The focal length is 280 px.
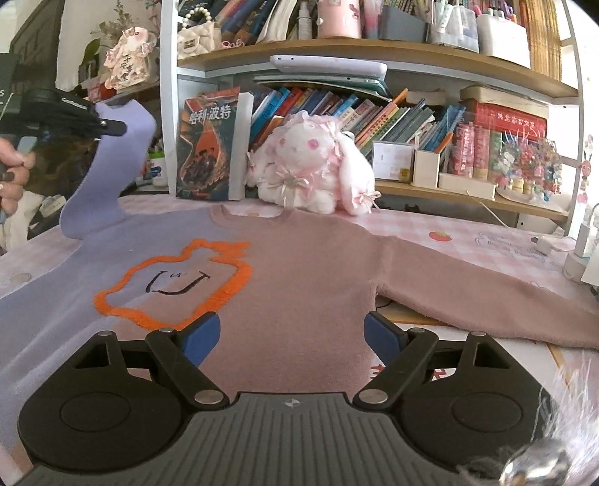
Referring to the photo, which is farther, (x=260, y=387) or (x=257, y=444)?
(x=260, y=387)

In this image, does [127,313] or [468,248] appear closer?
[127,313]

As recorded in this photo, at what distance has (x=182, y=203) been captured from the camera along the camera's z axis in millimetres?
548

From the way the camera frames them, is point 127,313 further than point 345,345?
Yes

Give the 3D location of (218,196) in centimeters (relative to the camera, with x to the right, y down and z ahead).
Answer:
(-13.8, -10.3, 52.7)

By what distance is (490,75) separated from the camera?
38.3 cm

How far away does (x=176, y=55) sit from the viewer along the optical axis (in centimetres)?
49.1

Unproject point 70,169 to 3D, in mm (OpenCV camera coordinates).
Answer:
(-562, -206, 531)

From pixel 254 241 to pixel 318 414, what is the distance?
0.989 feet

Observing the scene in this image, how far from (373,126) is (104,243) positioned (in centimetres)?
54.1

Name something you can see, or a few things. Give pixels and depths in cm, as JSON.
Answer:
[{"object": "pink sleeve", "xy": [486, 295], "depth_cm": 23.6}, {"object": "two-tone sweater", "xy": [299, 269], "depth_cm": 28.0}, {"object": "large upright book", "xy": [210, 142], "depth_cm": 52.1}, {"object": "pink plush rabbit", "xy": [310, 168], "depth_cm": 43.8}]

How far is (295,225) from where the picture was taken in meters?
0.38

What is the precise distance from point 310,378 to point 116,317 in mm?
163

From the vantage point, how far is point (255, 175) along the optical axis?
518mm

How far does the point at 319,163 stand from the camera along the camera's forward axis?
0.43m

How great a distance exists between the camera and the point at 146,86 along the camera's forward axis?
59.2cm

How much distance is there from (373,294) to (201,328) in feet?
0.51

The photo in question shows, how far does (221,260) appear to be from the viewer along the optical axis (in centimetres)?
29.5
